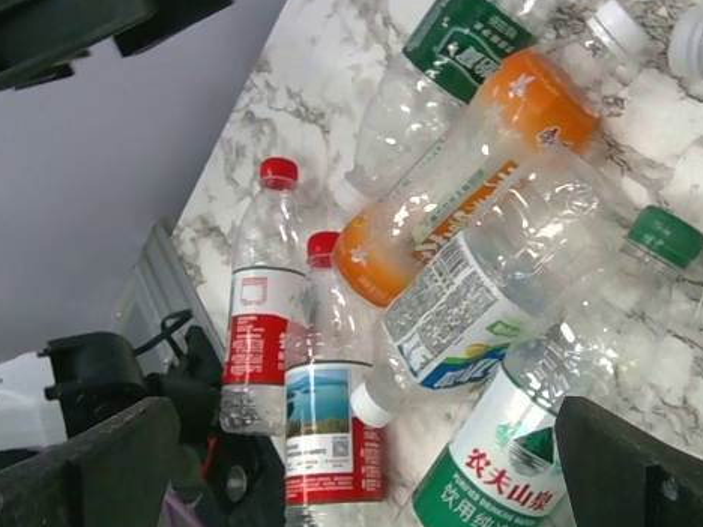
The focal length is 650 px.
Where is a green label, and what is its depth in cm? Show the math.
Pixel: (469, 33)
Opposite edges: (434, 81), (494, 5)
Size in pixels = sqrt((494 - 434)^2 + (81 - 5)^2) = 97 px
True size ≈ 5.5 cm
Distance = focal length * true size / size in pixels = 650 * 5.5 / 97 = 36.9 cm
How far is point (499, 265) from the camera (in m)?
0.33
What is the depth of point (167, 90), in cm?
69.8
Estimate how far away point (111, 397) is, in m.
0.51
